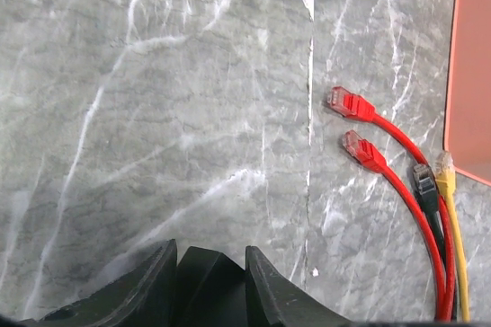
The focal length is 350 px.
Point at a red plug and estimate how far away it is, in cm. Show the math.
Location: (343, 101)
Edge pixels: (346, 117), (356, 94)
Size in pixels = √((356 − 346)² + (117 − 94)²) = 25 px
True size ≈ 1.5 cm
Distance = focal length × true size ÷ size in pixels = 350 × 1.5 ÷ 25 = 21.0 cm
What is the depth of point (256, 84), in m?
0.184
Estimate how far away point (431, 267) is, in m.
0.295
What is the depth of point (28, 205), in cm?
12.5
